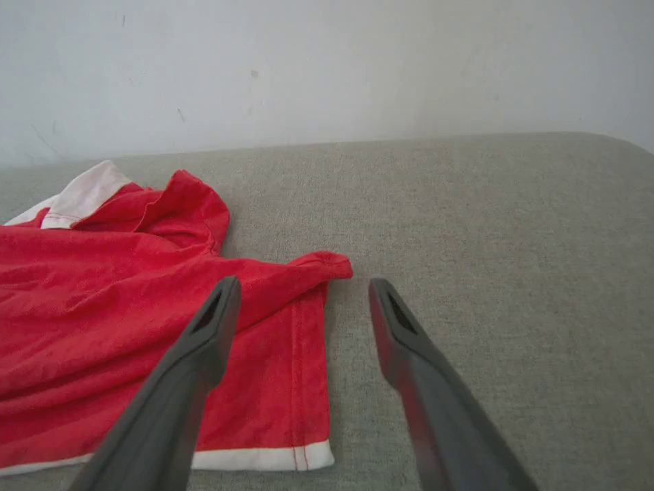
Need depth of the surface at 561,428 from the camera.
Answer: 15.8 centimeters.
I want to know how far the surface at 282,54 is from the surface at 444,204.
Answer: 29.8 centimeters.
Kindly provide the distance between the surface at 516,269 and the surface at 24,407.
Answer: 28.9 centimeters.
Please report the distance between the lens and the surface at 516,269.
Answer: 22.3 centimeters.
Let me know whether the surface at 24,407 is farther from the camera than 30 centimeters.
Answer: Nope.
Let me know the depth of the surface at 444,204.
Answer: 27.4 centimeters.
